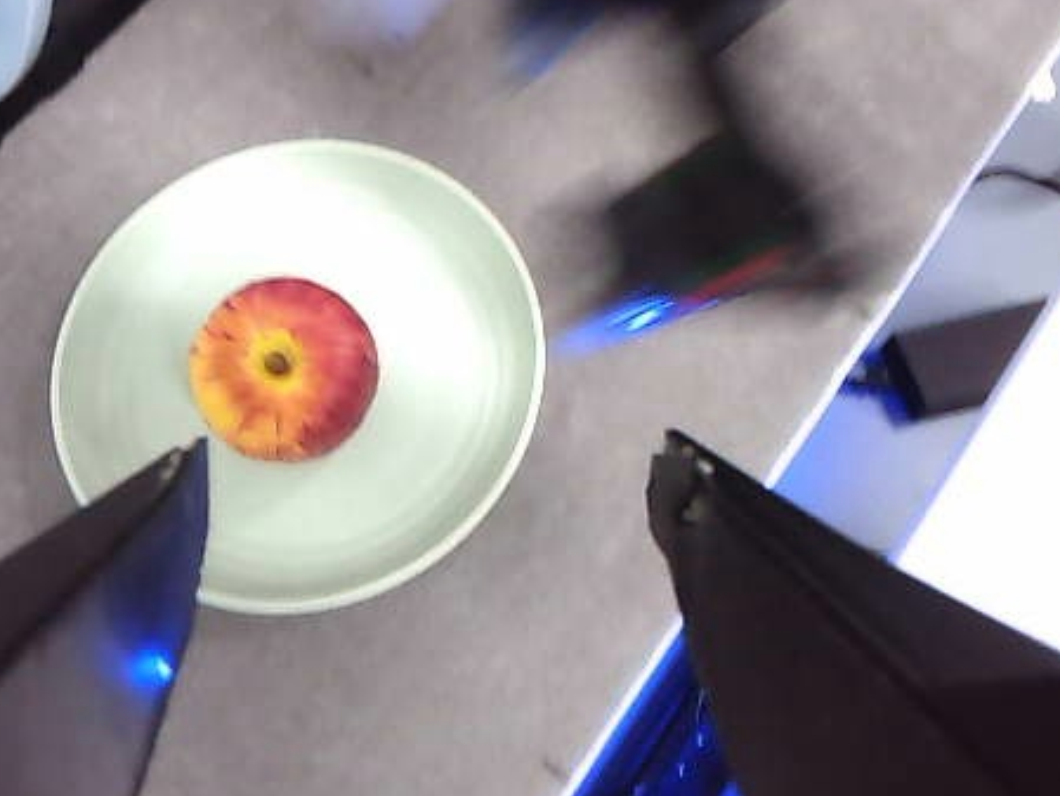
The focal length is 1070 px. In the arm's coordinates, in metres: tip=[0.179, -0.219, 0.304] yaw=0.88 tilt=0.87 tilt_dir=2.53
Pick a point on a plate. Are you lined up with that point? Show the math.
Plate: at (317, 534)
Spot straight below the gripper: (511, 721)
Error right in the picture ~ -0.073 m
Error up in the picture ~ 0.066 m
Picture right, in the arm's axes = (cos(yaw), sin(yaw)) = (cos(0.88), sin(0.88)) = (0.637, 0.771)
Picture up, in the arm's axes = (-sin(yaw), cos(yaw)) = (-0.771, 0.637)
Move = error right * picture right + error up * picture up = -0.073 * (0.637, 0.771) + 0.066 * (-0.771, 0.637) = (-0.097, -0.014) m
Goal = tip + move = (0.179, -0.219) + (-0.097, -0.014) = (0.082, -0.233) m
Distance to move = sqrt((-0.097)**2 + (-0.014)**2) = 0.098 m
Lined up (within 0.02 m)? 0.098 >= 0.02, so no
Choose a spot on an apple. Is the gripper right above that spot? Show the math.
Apple: at (282, 357)
Spot straight below the gripper: (511, 721)
Error right in the picture ~ -0.075 m
Error up in the picture ~ 0.112 m
Picture right, in the arm's axes = (cos(yaw), sin(yaw)) = (cos(0.88), sin(0.88)) = (0.637, 0.771)
Picture up, in the arm's axes = (-sin(yaw), cos(yaw)) = (-0.771, 0.637)
Move = error right * picture right + error up * picture up = -0.075 * (0.637, 0.771) + 0.112 * (-0.771, 0.637) = (-0.134, 0.014) m
Goal = tip + move = (0.179, -0.219) + (-0.134, 0.014) = (0.045, -0.205) m
Distance to move = sqrt((-0.134)**2 + 0.014**2) = 0.135 m
Lined up (within 0.02 m)? 0.135 >= 0.02, so no
